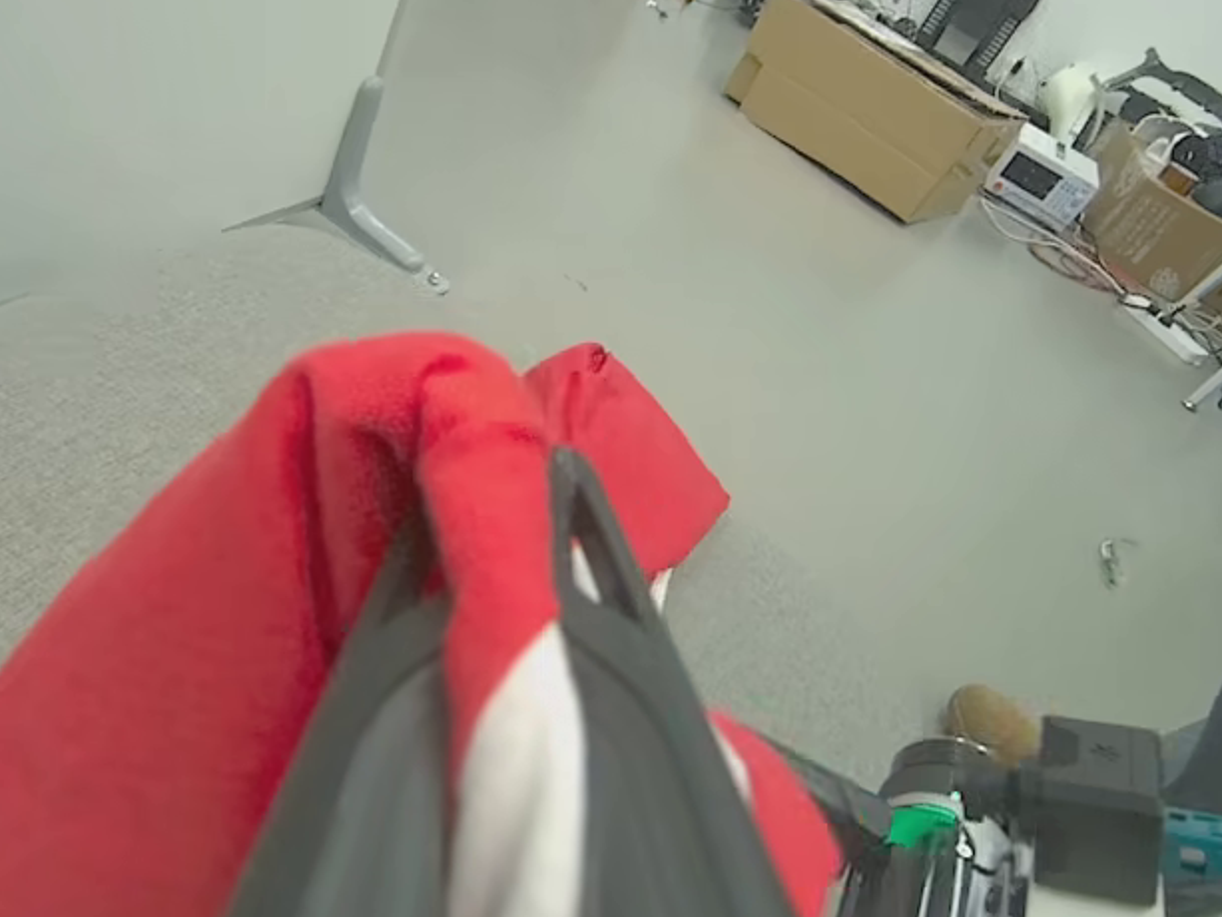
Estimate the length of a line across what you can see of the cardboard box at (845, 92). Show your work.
True size ≈ 74.3 cm
Endpoints: (754, 34), (981, 179)
Size in the image = sqrt((981 - 754)^2 + (179 - 34)^2) = 269 px
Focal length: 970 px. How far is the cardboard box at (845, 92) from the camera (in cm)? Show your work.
Depth = focal length * true size / size in the image = 970 * 74.3 / 269 = 267.9 cm
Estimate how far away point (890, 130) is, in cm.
260.4
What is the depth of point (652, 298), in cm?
179.6
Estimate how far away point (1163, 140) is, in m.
2.934
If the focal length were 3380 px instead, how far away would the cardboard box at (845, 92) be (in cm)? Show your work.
Depth = focal length * true size / size in the image = 3380 * 74.3 / 269 = 933.6 cm
